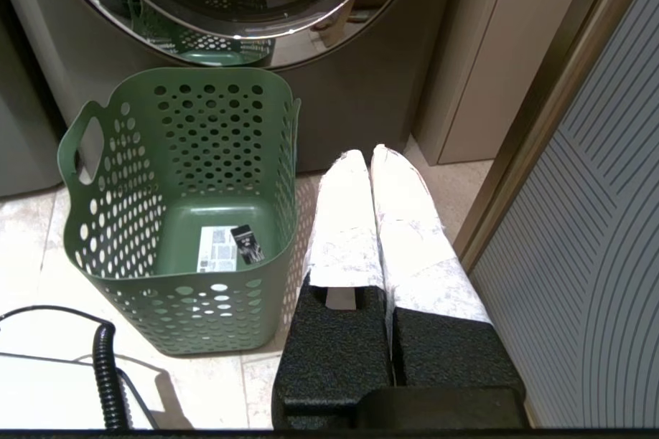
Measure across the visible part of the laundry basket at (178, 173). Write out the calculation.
Actual size ≈ 44.2 cm
Endpoints: (178, 68), (178, 354)
Size in pixels = 354 − 68 = 286 px
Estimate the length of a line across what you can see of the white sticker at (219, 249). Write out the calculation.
Actual size ≈ 6.9 cm
Endpoints: (199, 249), (236, 249)
Size in pixels = 236 − 199 = 37 px
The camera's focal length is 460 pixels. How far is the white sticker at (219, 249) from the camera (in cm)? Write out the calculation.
Depth = focal length × actual size ÷ size in pixels = 460 × 6.9 ÷ 37 = 85.8 cm
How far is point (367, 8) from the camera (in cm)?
73.4
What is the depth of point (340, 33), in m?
0.75
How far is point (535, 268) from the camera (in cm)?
55.0
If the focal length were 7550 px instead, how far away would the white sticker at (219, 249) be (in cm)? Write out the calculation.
Depth = focal length × actual size ÷ size in pixels = 7550 × 6.9 ÷ 37 = 1408.0 cm
